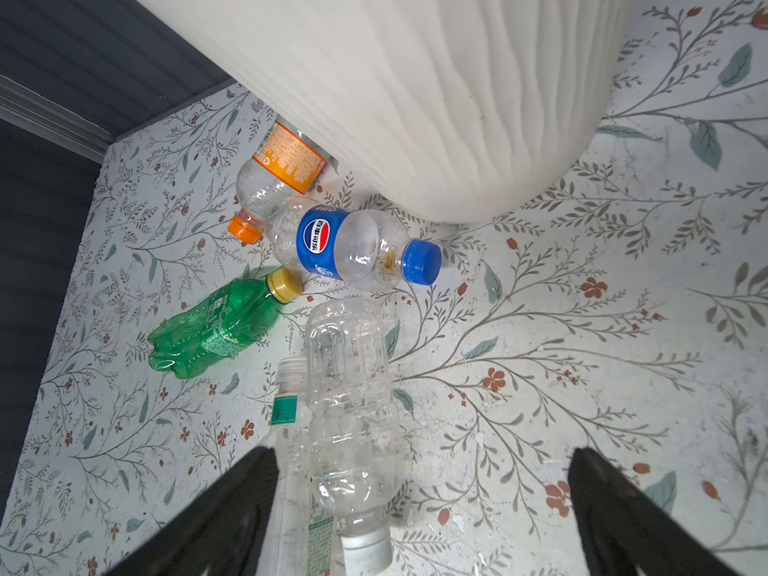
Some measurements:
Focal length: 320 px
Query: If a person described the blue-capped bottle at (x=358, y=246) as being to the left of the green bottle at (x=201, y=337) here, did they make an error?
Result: yes
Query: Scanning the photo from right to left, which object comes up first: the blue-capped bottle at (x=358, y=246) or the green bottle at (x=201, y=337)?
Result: the blue-capped bottle
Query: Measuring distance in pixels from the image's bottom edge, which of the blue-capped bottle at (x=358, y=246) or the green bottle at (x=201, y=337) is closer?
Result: the green bottle
